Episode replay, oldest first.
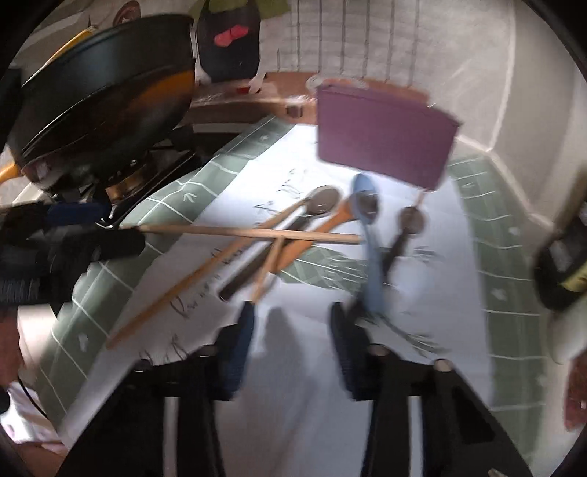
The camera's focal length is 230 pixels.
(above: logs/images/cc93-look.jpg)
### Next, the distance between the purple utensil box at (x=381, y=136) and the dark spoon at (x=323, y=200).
Roughly 112 millimeters

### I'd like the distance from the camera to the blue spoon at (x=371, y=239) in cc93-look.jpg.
Roughly 186 millimeters

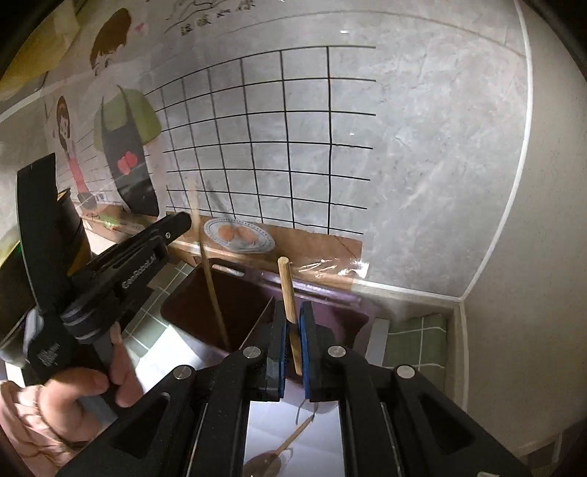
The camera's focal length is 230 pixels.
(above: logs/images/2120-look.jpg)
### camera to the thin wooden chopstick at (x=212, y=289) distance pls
Roughly 230 millimeters

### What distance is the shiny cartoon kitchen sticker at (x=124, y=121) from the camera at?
Roughly 237 millimeters

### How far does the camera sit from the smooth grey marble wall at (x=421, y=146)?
Roughly 151 millimeters

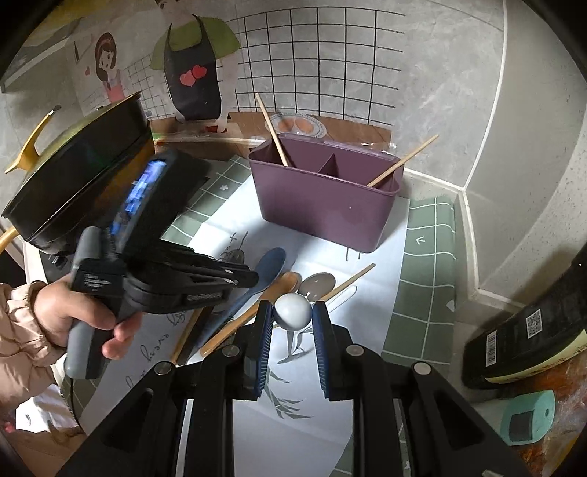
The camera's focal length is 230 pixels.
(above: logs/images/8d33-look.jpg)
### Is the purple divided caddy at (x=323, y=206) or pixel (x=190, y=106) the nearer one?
The purple divided caddy at (x=323, y=206)

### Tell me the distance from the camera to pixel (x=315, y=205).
Roughly 267 millimeters

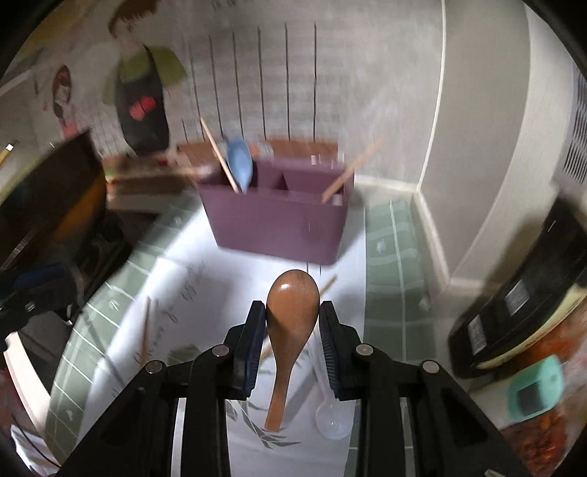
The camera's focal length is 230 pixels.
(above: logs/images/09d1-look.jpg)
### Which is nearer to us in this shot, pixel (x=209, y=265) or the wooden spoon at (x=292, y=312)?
The wooden spoon at (x=292, y=312)

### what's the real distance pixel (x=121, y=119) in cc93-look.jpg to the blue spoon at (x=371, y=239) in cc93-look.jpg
Roughly 267 millimeters

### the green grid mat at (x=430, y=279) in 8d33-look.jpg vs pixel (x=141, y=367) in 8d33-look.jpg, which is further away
The green grid mat at (x=430, y=279) in 8d33-look.jpg

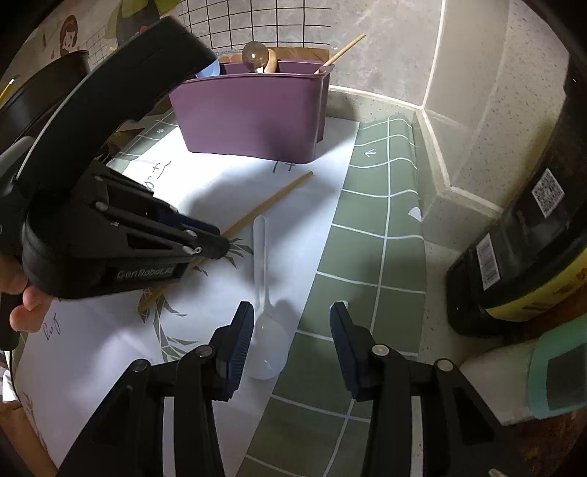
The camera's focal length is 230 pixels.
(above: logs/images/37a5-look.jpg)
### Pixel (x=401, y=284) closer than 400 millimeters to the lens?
Yes

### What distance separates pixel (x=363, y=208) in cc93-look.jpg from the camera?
Roughly 213 millimeters

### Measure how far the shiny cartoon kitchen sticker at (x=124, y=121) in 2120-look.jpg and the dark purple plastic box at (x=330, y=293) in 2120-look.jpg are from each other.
Roughly 383 millimeters

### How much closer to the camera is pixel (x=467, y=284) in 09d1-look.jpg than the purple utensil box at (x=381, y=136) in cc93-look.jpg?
36 millimeters

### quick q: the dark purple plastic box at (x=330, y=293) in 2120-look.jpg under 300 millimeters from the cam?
Yes

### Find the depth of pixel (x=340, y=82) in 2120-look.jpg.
Roughly 143 millimeters

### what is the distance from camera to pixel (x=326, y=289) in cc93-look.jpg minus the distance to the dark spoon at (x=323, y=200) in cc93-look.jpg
Roughly -69 millimeters

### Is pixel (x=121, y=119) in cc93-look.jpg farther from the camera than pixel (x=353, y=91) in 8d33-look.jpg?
No

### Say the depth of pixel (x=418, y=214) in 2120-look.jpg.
Roughly 190 millimeters

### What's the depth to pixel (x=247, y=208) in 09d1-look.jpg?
Roughly 252 millimeters

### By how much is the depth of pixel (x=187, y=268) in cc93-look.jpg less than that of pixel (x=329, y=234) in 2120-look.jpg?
67 millimeters

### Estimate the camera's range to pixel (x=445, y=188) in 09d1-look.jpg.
Roughly 236 millimeters

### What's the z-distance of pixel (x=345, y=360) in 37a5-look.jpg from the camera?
Roughly 80 millimeters

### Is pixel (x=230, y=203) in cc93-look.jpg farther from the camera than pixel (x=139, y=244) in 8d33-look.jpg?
Yes

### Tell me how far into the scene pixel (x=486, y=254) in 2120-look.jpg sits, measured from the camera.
Roughly 176 millimeters

